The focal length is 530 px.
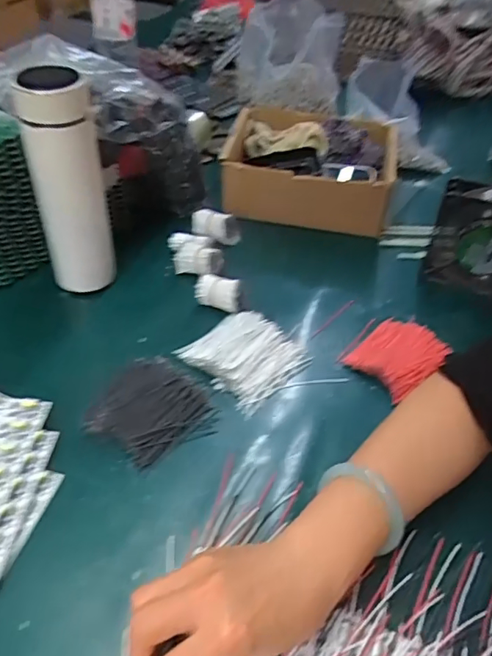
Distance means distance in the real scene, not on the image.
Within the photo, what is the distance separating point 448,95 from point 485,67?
0.299ft

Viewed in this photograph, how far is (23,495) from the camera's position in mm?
413

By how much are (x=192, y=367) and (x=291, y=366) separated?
99mm

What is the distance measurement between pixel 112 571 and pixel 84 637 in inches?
1.75

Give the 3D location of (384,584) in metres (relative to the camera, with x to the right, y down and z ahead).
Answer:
(0.098, 0.182, 0.373)

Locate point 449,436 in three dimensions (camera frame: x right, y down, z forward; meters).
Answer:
(0.155, 0.083, 0.402)

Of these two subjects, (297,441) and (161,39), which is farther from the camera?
(161,39)

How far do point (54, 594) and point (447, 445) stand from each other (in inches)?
12.00

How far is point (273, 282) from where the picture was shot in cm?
63.7

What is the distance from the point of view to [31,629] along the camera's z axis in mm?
352

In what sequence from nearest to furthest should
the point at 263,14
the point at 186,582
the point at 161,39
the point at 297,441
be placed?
the point at 186,582 < the point at 297,441 < the point at 263,14 < the point at 161,39

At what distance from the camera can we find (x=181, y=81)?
102.9 centimetres

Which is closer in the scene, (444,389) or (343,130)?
(444,389)

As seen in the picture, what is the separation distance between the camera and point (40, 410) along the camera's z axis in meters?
0.464

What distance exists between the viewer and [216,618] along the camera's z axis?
289 millimetres

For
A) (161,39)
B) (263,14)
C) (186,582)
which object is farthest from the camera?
(161,39)

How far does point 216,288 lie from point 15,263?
238 millimetres

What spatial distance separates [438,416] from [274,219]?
0.374 metres

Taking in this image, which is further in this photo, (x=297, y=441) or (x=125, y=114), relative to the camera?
(x=125, y=114)

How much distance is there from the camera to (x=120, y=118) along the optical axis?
1.879 feet

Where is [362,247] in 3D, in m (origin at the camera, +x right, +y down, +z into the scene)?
(0.152, -0.105, 0.687)

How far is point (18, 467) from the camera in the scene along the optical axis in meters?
0.423
